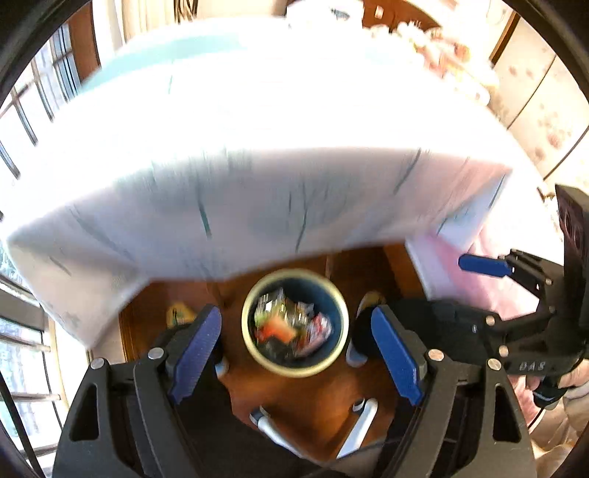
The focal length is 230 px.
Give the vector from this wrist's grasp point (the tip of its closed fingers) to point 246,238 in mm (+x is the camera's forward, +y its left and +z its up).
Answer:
(57, 39, 43)

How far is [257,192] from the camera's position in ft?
0.451

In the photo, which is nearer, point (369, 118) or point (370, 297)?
point (369, 118)

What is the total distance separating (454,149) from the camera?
162mm

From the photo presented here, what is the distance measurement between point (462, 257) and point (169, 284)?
0.776 metres

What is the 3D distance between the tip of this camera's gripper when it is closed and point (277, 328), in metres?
0.469

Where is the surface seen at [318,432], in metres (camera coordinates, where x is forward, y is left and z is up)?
(0.546, -0.080, -0.592)

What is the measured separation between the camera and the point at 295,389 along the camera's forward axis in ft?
1.983

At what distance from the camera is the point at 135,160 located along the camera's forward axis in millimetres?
95

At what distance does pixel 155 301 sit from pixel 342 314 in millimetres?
591

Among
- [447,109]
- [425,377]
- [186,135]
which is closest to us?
[425,377]

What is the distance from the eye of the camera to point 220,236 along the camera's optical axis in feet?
0.556

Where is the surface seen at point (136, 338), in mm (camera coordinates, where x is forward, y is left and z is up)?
(573, 515, -296)

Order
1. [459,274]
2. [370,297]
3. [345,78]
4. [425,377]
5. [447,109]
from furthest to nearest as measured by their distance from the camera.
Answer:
[370,297]
[459,274]
[447,109]
[345,78]
[425,377]

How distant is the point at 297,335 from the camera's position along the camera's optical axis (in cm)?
57.7

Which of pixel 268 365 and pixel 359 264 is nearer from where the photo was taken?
pixel 268 365

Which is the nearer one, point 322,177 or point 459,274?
point 322,177

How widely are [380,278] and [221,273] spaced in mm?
708

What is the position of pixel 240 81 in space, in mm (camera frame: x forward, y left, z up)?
(145, 43, 136)

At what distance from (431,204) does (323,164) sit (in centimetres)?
19.4

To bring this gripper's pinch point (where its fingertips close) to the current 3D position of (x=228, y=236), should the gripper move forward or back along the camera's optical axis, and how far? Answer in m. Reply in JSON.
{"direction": "forward", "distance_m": 0.042}

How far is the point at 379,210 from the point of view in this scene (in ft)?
0.713

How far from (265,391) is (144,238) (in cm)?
63.6

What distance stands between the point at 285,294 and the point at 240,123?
1.725ft

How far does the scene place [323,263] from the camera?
2.609 feet

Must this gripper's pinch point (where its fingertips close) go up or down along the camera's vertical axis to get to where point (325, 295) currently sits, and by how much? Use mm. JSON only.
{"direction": "down", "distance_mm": 80}

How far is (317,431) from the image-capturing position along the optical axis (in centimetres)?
54.8
